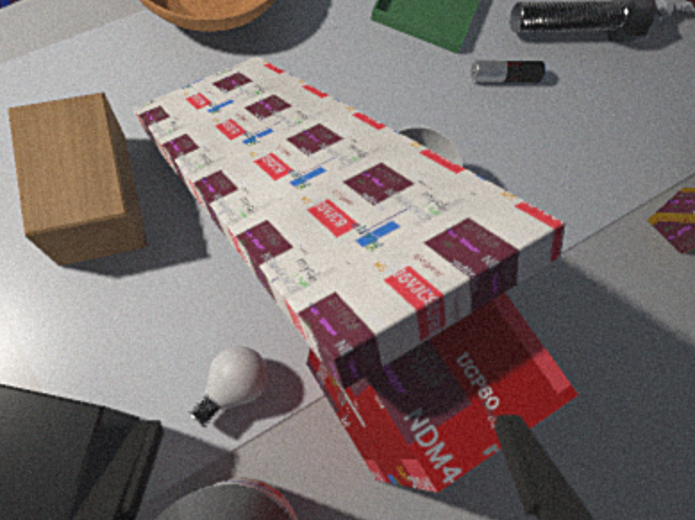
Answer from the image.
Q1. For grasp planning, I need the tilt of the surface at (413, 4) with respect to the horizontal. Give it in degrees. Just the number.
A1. 0

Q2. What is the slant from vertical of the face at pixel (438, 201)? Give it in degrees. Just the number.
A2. 57

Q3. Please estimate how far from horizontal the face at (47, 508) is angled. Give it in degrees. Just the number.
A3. 0

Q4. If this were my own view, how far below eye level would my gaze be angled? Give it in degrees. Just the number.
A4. 67

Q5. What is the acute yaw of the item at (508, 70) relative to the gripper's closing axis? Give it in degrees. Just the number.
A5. 3

